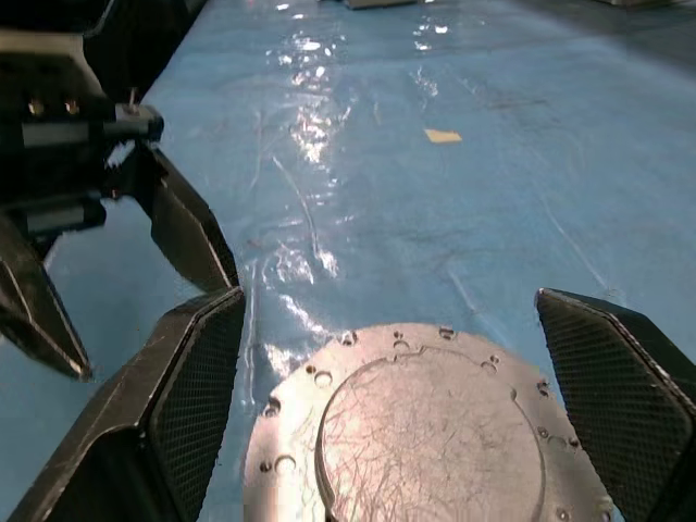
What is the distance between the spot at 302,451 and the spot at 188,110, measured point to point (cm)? 40.4
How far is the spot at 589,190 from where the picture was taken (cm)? 27.8
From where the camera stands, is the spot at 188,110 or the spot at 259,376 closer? spot at 259,376
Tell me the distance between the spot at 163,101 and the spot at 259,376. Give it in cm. 37.0
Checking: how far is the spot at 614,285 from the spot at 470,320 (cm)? 8.0
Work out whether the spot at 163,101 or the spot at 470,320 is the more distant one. spot at 163,101
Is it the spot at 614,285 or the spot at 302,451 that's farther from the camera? spot at 614,285
